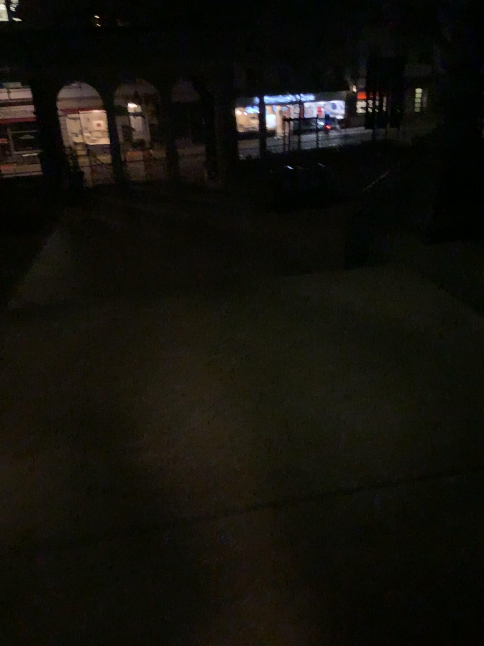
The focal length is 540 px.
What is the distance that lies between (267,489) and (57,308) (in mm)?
2471

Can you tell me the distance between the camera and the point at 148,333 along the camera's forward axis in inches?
138

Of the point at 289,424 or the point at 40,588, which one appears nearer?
the point at 40,588

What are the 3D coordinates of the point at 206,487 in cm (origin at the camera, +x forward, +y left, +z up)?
(214, 14, -68)

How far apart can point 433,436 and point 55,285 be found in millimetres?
3271

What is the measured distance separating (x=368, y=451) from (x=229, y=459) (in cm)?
59

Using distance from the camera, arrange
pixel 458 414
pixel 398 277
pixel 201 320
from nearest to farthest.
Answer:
pixel 458 414
pixel 201 320
pixel 398 277

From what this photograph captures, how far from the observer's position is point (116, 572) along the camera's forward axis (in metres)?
1.79

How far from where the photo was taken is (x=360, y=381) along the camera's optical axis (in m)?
2.82

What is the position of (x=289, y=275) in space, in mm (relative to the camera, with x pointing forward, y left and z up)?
(4414, -403, 336)

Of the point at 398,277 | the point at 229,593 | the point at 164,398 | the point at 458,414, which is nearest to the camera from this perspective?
the point at 229,593

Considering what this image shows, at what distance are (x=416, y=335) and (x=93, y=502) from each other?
2.10 m

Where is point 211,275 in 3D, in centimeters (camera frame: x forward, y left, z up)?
(454, 25, 35)

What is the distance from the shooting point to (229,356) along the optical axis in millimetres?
3160

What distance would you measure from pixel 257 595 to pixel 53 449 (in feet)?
3.92

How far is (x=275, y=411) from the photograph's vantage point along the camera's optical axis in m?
2.62

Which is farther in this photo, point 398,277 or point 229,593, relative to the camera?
point 398,277

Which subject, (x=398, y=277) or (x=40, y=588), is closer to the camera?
(x=40, y=588)

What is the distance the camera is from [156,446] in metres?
2.40

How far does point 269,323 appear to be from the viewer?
11.6ft

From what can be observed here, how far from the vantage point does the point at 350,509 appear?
6.52 feet

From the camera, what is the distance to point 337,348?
317 centimetres

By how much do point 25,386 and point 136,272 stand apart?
75.6 inches
